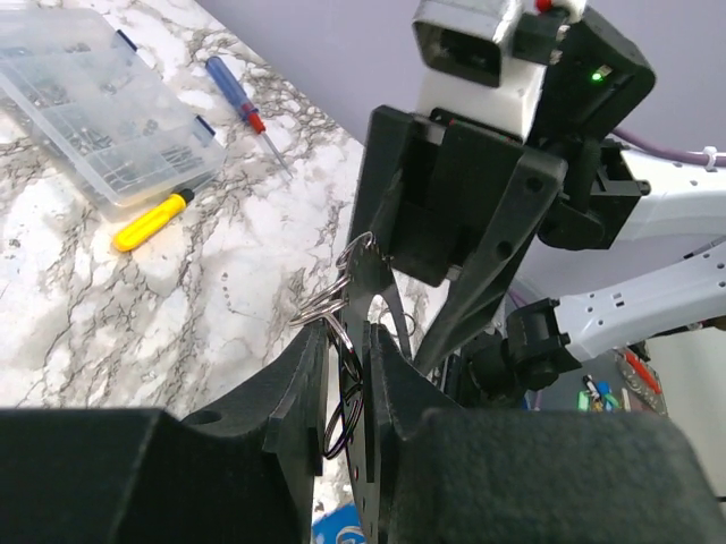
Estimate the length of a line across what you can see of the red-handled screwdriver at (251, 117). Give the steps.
Real span ≈ 17.7 cm
Opposite edges: (209, 58), (290, 170)
Span in pixels = √((290 - 209)² + (170 - 58)²) = 138 px
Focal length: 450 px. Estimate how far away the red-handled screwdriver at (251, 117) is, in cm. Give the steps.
Distance = focal length · real span / span in pixels = 450 · 17.7 / 138 = 57.7 cm
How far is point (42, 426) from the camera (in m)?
0.034
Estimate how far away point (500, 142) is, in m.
0.208
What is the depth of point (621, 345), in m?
0.468
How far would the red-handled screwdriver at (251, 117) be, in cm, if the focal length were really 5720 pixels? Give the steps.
Distance = focal length · real span / span in pixels = 5720 · 17.7 / 138 = 733.7 cm
